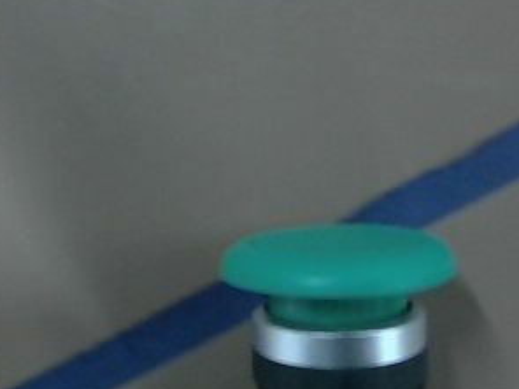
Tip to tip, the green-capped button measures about 4.1 centimetres.
